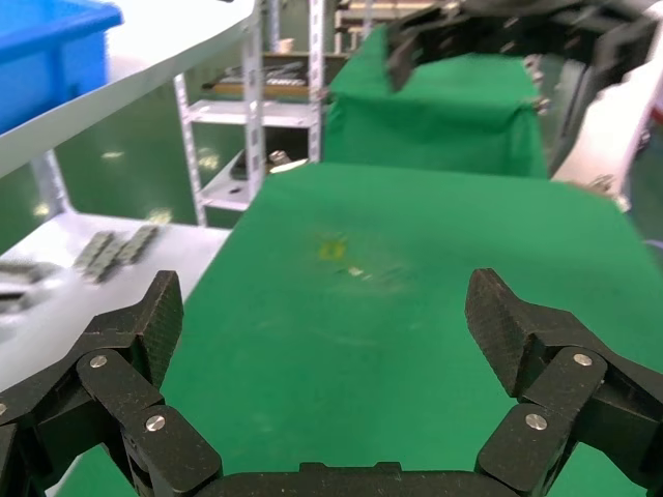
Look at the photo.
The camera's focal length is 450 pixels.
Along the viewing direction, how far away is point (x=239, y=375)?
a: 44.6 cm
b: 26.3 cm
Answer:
a
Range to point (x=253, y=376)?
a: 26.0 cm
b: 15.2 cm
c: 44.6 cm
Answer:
c
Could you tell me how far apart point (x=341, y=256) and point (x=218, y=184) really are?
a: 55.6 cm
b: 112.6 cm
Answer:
b
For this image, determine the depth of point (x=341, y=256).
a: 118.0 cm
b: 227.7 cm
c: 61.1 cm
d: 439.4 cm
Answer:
c
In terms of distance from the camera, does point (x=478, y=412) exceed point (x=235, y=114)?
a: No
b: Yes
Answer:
a
